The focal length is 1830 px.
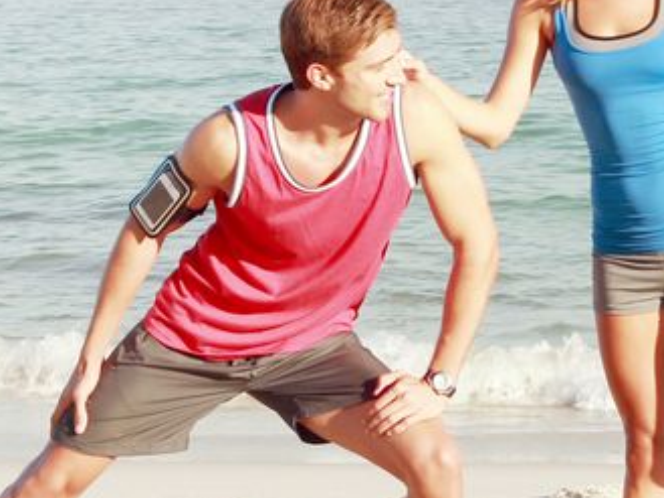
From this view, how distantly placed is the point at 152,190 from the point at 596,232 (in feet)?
3.48

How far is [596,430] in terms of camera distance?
29.1 feet

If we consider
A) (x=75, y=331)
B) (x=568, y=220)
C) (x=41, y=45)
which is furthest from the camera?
(x=41, y=45)

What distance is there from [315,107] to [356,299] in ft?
1.90

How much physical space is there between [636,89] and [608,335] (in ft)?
1.93

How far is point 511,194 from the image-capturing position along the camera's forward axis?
16637 mm

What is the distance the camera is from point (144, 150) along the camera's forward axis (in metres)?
20.4

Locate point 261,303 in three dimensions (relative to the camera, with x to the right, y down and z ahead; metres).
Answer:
(-0.16, 0.12, 4.09)

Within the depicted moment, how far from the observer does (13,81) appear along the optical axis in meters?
26.5

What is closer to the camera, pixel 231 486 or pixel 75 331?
pixel 231 486

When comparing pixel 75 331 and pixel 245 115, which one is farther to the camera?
pixel 75 331

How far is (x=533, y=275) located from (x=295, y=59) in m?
9.38

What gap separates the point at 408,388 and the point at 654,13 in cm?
98

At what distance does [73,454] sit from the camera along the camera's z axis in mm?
4120

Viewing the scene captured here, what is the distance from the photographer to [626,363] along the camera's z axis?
424cm

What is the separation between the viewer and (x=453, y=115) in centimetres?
402

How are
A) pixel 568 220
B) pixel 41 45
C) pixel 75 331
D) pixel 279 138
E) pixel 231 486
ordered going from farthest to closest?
pixel 41 45, pixel 568 220, pixel 75 331, pixel 231 486, pixel 279 138

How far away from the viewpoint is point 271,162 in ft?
12.6

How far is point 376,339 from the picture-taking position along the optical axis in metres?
11.0

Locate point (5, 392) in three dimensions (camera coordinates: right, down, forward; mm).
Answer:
(-1827, 801, 10172)

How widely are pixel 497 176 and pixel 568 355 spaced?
7.67 meters

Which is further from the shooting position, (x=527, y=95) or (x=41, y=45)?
(x=41, y=45)

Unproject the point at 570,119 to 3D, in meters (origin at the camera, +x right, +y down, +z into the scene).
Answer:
(2.75, -1.49, 21.21)
